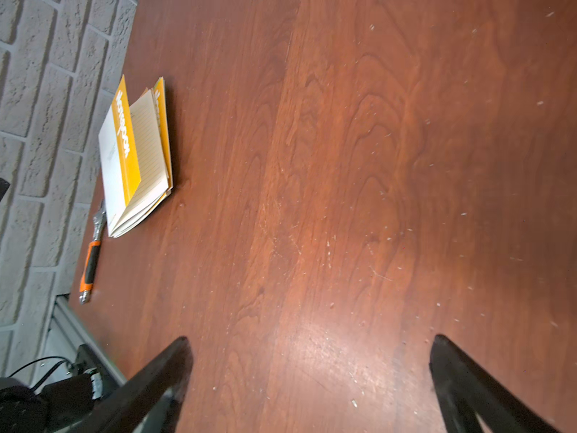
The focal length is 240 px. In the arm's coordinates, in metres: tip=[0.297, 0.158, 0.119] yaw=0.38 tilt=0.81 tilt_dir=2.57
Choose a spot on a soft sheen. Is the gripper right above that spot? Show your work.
Soft sheen: at (130, 162)
Going straight down, the gripper lands at: (390, 305)
Offset right in the image ≈ -0.365 m
Offset up in the image ≈ 0.161 m
Image right, in the arm's axes = (cos(yaw), sin(yaw)) = (cos(0.38), sin(0.38)) = (0.929, 0.371)
Image up, in the arm's axes = (-sin(yaw), cos(yaw)) = (-0.371, 0.929)
Move = offset right × image right + offset up × image up = -0.365 × (0.929, 0.371) + 0.161 × (-0.371, 0.929) = (-0.399, 0.014) m
New position = tip + move = (0.297, 0.158) + (-0.399, 0.014) = (-0.102, 0.172) m
Distance to move = √((-0.399)² + 0.014²) = 0.399 m
Lined up (within 0.02 m)? 0.399 ≥ 0.02, so no
